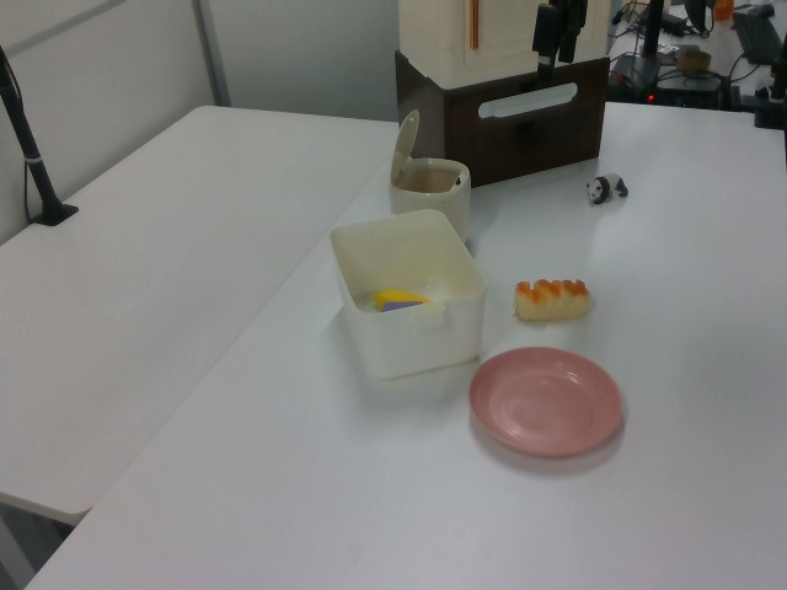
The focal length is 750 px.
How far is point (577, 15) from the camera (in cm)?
104.1
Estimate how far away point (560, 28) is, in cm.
102.3
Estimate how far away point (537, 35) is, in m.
0.995
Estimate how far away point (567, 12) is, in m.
1.013
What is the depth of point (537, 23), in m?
0.990
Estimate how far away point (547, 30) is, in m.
0.987
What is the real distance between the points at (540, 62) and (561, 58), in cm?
10.3
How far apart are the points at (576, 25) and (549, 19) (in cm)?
10.1
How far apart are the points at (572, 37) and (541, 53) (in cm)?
11.6
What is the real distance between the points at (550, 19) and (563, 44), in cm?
13.1
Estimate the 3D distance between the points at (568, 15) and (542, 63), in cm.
6.9
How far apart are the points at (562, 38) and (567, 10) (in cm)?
3.8
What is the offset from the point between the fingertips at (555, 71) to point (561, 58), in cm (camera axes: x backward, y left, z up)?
-3.0, -1.6, 2.9
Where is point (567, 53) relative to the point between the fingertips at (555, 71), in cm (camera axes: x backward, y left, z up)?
-2.2, -2.3, 3.4
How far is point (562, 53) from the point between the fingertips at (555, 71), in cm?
4.6
